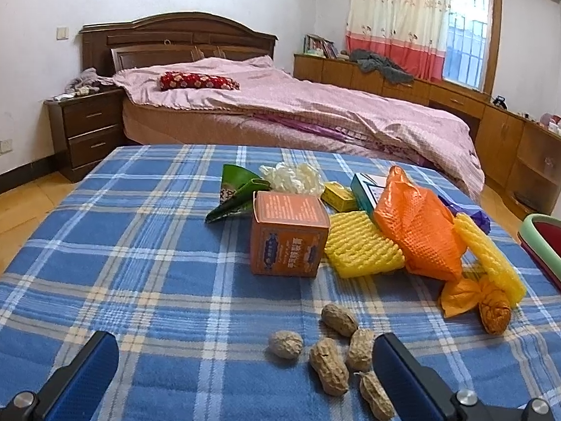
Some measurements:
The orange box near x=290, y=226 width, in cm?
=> about 4.9 cm
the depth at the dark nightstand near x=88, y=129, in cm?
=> about 151.2 cm
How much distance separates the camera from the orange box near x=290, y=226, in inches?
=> about 7.5 in
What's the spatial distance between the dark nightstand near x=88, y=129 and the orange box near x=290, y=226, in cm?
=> about 177.2 cm
